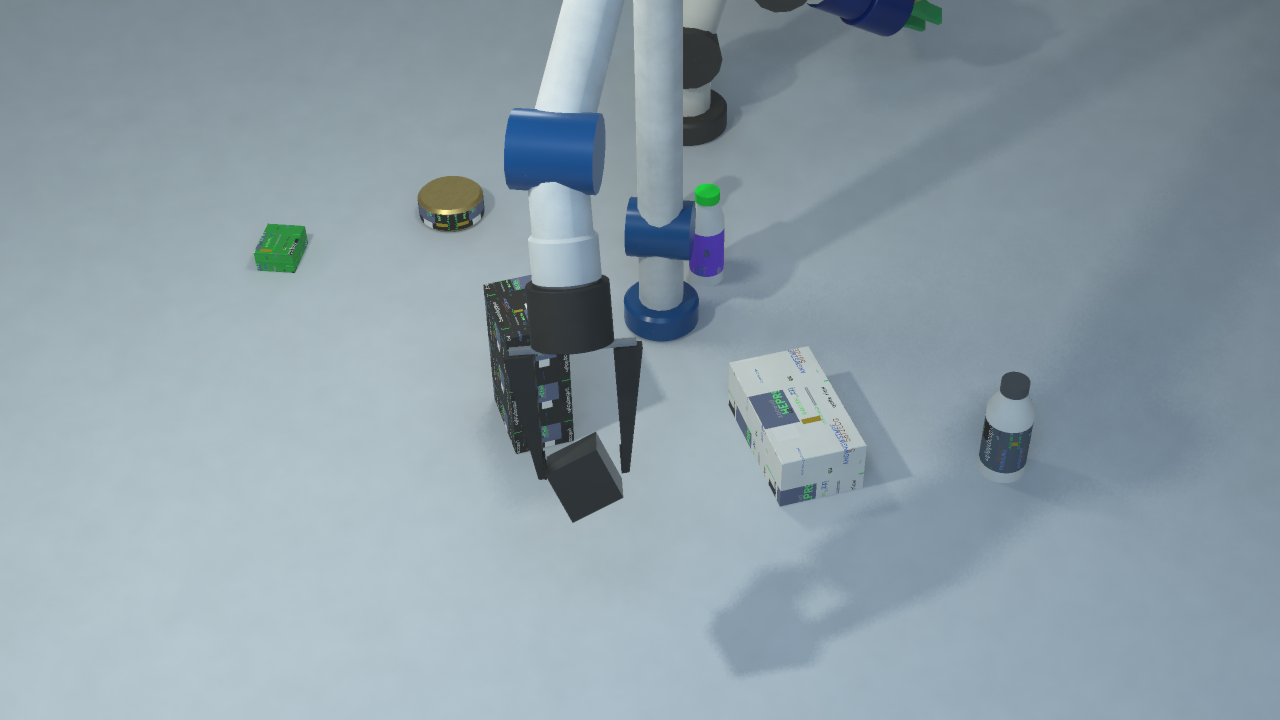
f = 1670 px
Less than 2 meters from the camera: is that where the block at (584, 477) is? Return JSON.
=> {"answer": true}
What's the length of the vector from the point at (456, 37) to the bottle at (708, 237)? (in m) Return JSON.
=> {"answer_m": 0.72}
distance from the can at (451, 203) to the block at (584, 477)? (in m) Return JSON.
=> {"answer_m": 0.78}
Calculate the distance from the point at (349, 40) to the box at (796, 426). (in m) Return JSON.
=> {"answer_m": 1.12}
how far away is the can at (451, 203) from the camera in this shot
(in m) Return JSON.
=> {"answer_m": 2.15}
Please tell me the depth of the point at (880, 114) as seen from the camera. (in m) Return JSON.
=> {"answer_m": 2.36}
